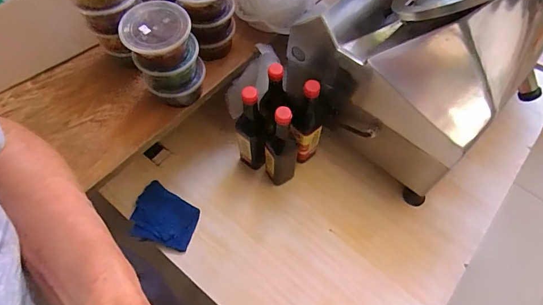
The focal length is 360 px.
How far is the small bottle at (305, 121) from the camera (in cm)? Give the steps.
Opposite edges: (307, 80), (307, 161)
Real size ~ 17.6 cm
Apparent size = 161 - 80 = 81 px
Depth = focal length * real size / apparent size = 360 * 17.6 / 81 = 78.2 cm
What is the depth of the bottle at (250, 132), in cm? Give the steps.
Opposite edges: (244, 87), (255, 169)
Real size ~ 17.7 cm
Apparent size = sqrt((255 - 244)**2 + (169 - 87)**2) = 83 px
Depth = focal length * real size / apparent size = 360 * 17.7 / 83 = 76.8 cm
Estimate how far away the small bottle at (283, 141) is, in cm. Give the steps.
Opposite edges: (282, 106), (279, 185)
Real size ~ 16.4 cm
Apparent size = sqrt((282 - 279)**2 + (185 - 106)**2) = 79 px
Depth = focal length * real size / apparent size = 360 * 16.4 / 79 = 74.7 cm
